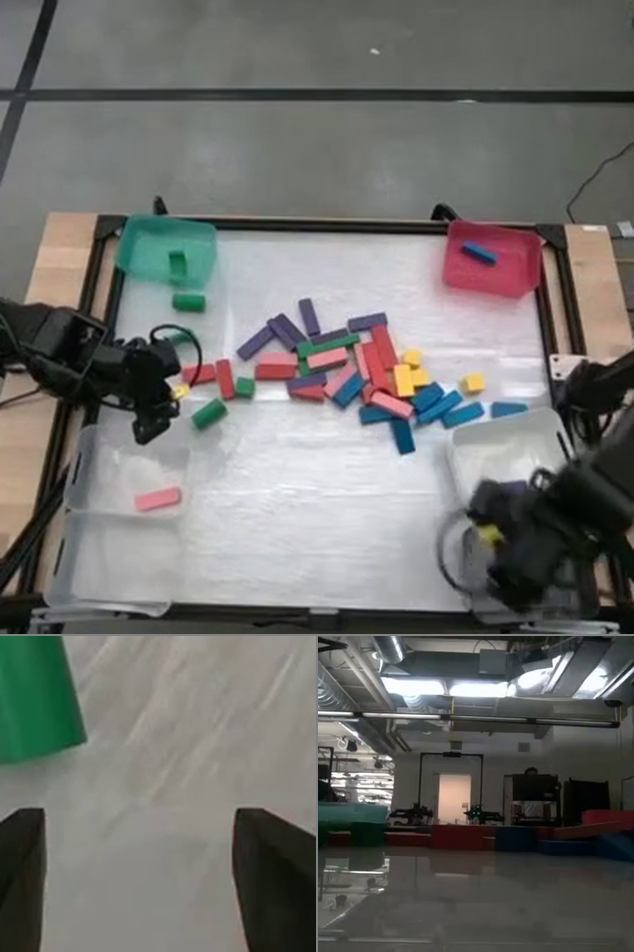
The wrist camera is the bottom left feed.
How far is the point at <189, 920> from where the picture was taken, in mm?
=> Roughly 251 millimetres from the viewpoint.
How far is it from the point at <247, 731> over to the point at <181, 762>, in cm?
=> About 2.9 centimetres apart.
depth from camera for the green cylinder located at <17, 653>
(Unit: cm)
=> It's about 19.0 centimetres away.
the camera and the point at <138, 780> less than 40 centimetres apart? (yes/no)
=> Yes
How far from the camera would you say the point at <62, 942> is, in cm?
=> Its depth is about 23.3 centimetres.
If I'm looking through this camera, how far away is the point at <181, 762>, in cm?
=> It's about 24.5 centimetres away.
